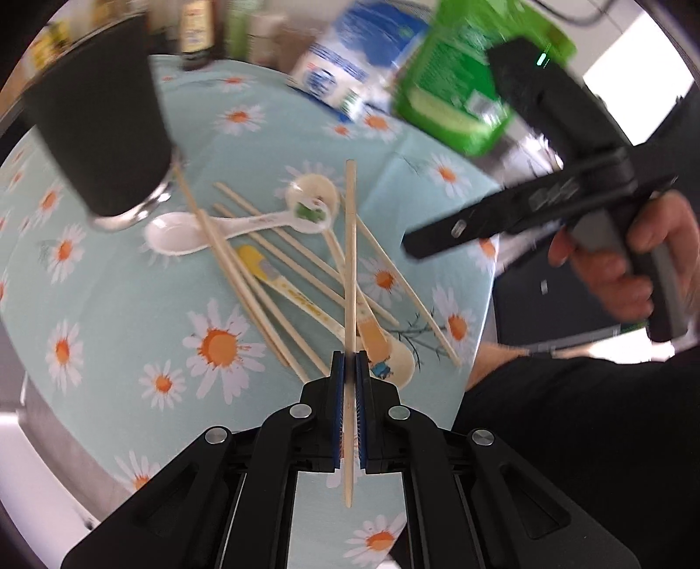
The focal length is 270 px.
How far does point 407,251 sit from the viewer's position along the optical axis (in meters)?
0.15

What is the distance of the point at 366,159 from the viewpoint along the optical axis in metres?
0.25

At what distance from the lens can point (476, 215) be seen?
113mm

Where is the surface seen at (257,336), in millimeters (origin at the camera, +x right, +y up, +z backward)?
(-65, -31, -178)

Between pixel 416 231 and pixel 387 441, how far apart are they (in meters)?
0.11

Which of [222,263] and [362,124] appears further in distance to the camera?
[362,124]

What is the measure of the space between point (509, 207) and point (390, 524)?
228 mm

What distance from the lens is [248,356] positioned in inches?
6.78

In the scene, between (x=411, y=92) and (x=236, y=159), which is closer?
(x=236, y=159)

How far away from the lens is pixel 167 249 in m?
0.16

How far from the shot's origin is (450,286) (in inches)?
9.07

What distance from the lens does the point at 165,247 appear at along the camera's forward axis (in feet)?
0.53

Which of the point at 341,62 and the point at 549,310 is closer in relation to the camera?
the point at 341,62

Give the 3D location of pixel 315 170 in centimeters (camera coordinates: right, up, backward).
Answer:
(-3.4, 11.4, -23.3)

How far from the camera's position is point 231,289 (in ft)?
0.60

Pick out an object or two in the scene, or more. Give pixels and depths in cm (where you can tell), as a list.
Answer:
- daisy tablecloth (131,306): 15.7 cm
- pale chopstick (351,244): 14.8 cm
- cream spoon (313,192): 21.1 cm
- black cup (101,131)
- white spoon (176,235): 16.6 cm

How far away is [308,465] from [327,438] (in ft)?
0.03

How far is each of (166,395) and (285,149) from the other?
23.9 cm
